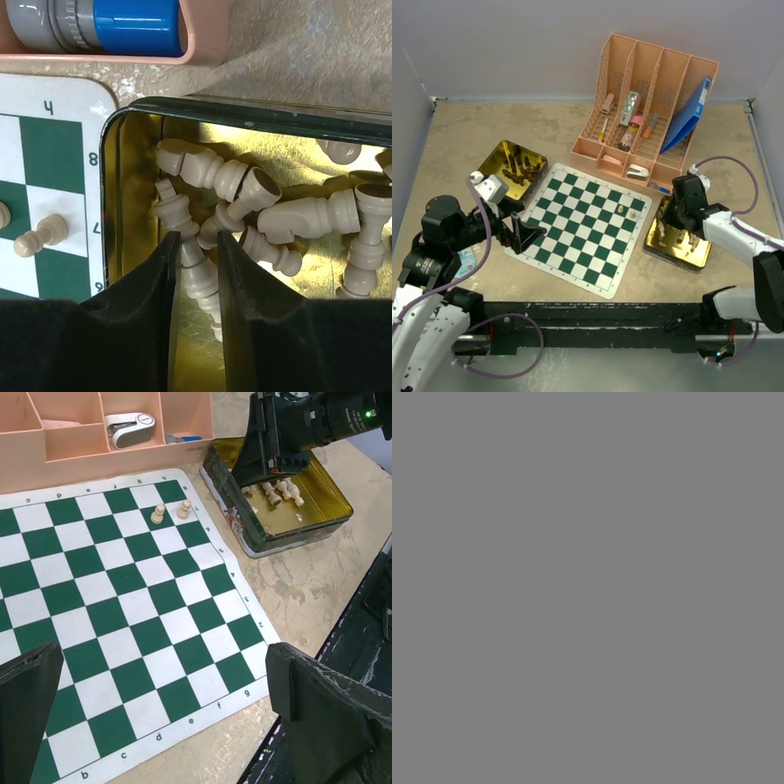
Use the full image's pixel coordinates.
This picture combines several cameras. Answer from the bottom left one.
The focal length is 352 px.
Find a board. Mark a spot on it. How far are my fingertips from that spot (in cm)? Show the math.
Where the fingertips would meet: at (168, 650), depth ≈ 14.8 cm
Board: at (104, 596), depth ≈ 39.2 cm
Forward = object depth − fingertip depth = 39.2 − 14.8 = 24.4 cm
Right of the fingertips ≈ -8.3 cm
Down from the fingertips ≈ -1.9 cm
Distance = √(forward² + right² + down²) = √(24.4² + (-8.3)² + (-1.9)²) = 25.8 cm
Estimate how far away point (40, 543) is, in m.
0.398
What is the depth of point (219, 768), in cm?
34.8
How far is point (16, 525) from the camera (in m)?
0.399
